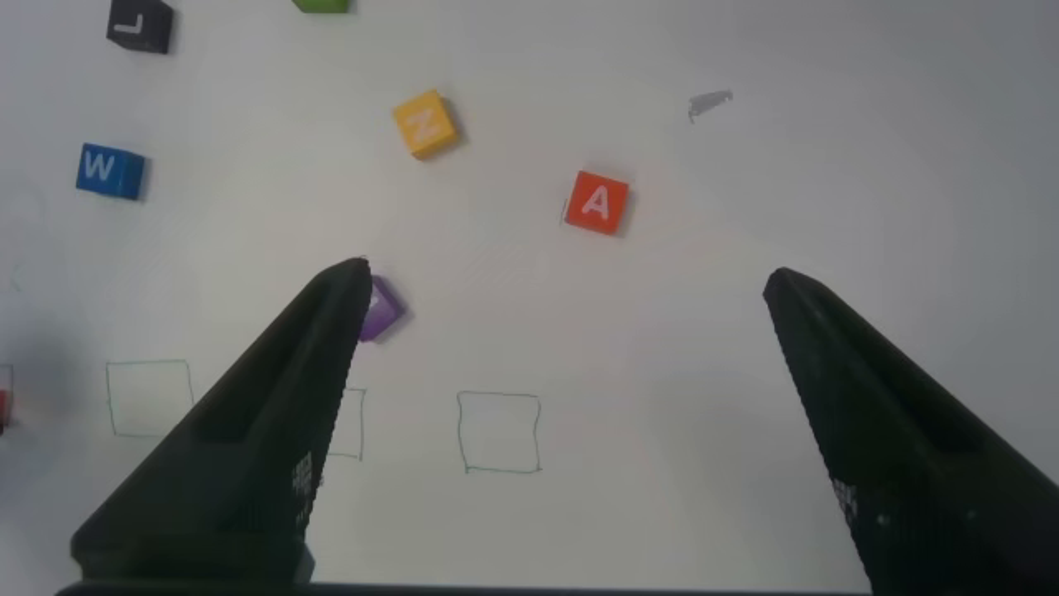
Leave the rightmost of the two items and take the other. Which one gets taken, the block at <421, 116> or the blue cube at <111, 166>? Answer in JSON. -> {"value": "the blue cube"}
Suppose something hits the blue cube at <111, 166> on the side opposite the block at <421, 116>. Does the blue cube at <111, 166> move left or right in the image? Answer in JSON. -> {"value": "right"}
